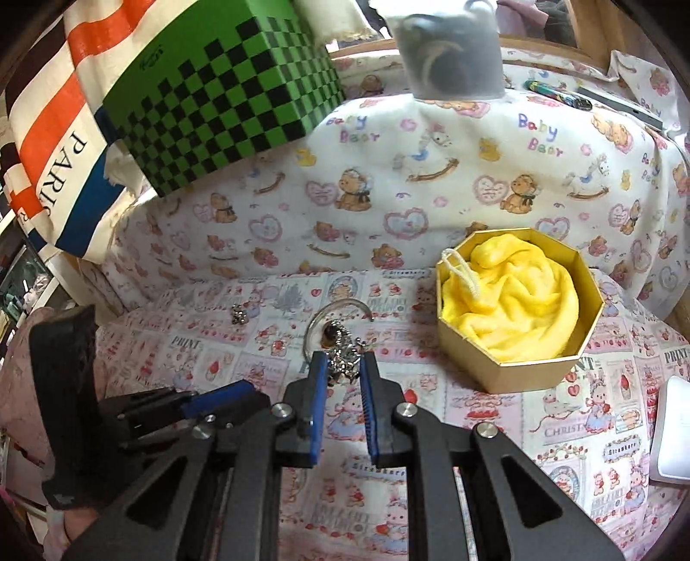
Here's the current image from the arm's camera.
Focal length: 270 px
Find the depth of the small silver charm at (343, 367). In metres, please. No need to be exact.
0.19 m.
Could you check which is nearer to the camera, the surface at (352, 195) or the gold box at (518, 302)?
The gold box at (518, 302).
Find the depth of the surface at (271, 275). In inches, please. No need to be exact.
11 in.
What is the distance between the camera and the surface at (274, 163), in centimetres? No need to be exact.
19 cm.
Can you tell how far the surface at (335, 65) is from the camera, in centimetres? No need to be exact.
20 cm.
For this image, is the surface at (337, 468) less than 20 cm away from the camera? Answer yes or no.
Yes.
